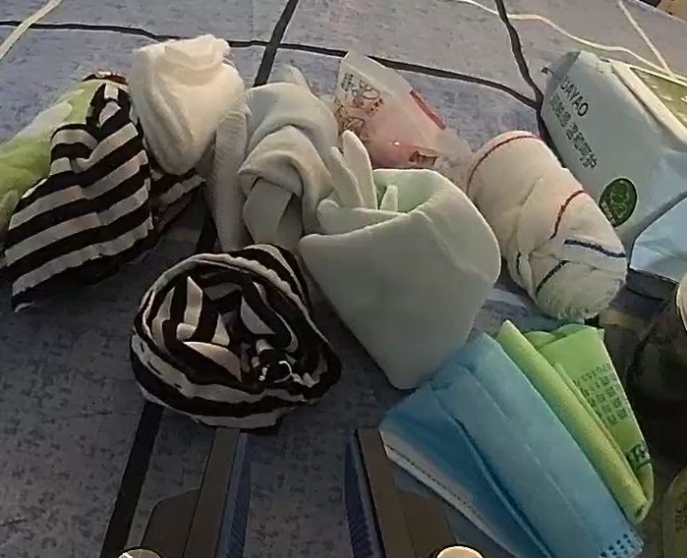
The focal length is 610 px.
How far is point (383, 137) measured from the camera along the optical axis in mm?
245

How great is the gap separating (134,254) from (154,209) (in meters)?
0.022

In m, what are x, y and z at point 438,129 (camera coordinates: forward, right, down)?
(0.234, 0.038, -0.060)

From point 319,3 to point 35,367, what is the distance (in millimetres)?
318

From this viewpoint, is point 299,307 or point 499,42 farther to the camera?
point 499,42

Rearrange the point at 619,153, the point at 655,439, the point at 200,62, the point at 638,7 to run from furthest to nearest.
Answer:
the point at 638,7 > the point at 619,153 > the point at 200,62 > the point at 655,439

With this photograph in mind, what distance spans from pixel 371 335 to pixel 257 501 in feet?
0.207

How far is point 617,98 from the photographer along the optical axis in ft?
0.885

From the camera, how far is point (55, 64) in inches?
11.67

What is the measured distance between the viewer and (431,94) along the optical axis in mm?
329

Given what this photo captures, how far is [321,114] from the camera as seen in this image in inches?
9.05

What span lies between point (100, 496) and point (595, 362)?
0.168 metres

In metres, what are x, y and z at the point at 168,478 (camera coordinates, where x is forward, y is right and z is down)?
(0.167, -0.051, 0.059)

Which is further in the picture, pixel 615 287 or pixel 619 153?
pixel 619 153

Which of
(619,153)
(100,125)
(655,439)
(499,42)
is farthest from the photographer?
(499,42)

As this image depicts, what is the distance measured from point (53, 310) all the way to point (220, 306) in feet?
0.215

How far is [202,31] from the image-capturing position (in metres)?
0.340

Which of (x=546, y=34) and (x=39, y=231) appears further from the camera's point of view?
(x=546, y=34)

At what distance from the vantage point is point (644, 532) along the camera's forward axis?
184 millimetres

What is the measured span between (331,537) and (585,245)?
137 millimetres

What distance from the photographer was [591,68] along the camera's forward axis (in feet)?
0.965

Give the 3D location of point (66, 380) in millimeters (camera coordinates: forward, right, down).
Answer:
(181, -90, 33)

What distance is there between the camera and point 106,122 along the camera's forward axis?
0.186m
